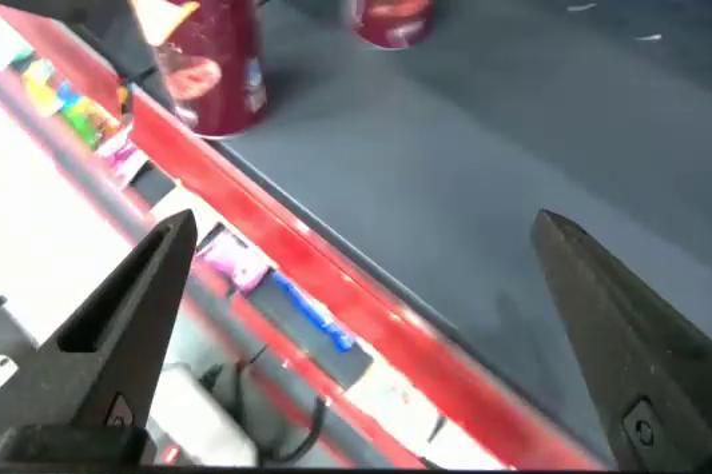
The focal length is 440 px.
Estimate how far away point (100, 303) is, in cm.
8.9
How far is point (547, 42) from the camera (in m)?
0.357
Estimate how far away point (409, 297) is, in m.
0.246
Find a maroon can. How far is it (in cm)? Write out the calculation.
Position in the image: (390, 22)
Edges: (350, 24), (430, 24)
Apparent size = 430 - 350 = 80 px
Real size ≈ 6.2 cm
Depth = focal length × real size / apparent size = 440 × 6.2 / 80 = 34.1 cm
